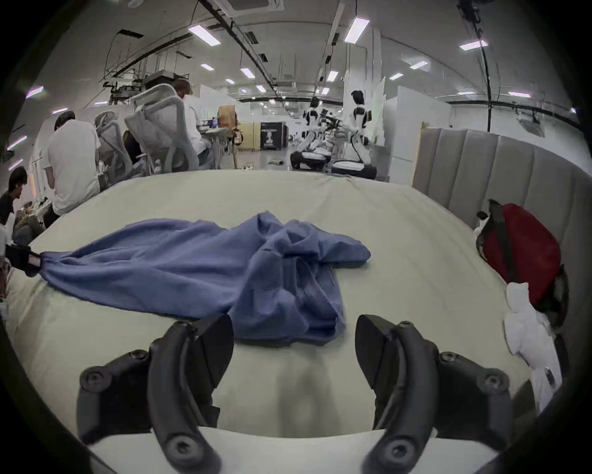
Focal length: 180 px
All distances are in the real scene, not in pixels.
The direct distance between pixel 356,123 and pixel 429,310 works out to two hundred sixty-five centimetres.
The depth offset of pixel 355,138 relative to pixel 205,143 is one hundred twenty-one centimetres.
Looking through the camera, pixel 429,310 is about seventeen centimetres away.
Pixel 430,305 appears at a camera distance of seventeen centimetres.
